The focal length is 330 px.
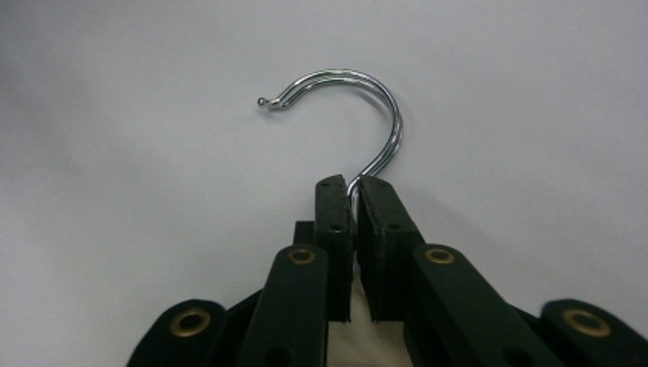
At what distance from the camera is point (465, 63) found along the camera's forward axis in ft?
0.435

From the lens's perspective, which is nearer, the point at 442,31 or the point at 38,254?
the point at 38,254

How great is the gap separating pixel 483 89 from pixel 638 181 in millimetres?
57

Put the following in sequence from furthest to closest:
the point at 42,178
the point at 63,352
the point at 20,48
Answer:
1. the point at 20,48
2. the point at 42,178
3. the point at 63,352

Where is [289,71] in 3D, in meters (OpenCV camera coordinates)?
(-0.014, -0.047, 0.140)

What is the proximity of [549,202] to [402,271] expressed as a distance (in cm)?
6.7

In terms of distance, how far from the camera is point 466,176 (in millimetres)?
114

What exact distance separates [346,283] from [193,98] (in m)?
0.105

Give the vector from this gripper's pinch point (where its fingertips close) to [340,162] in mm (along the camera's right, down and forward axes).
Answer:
(-3, -14, 9)

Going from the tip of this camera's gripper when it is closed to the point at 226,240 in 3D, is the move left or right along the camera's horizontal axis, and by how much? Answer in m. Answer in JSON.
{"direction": "left", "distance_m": 0.042}

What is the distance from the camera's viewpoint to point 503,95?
125 millimetres

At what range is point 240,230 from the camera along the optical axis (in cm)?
11.5

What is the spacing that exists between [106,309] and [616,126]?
18.5 cm

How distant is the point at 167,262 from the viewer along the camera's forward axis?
4.44 inches

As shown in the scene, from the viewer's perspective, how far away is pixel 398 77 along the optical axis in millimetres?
133

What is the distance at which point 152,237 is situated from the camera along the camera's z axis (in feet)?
0.383

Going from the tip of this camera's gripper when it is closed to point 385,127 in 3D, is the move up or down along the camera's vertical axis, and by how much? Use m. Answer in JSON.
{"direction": "up", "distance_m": 0.027}

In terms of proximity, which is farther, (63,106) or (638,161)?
(63,106)

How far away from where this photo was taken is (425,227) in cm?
10.9

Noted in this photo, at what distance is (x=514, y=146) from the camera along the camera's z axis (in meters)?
0.117

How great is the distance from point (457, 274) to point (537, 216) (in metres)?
0.063

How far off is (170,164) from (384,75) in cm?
9.1

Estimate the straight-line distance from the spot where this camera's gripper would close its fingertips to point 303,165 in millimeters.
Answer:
23

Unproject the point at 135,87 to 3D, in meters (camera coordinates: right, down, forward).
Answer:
(-0.082, -0.042, 0.145)

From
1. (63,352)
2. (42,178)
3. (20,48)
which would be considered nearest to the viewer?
(63,352)

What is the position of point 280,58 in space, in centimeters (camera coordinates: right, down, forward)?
(-1.9, -5.4, 14.3)

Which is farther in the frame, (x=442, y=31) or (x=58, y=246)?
(x=442, y=31)
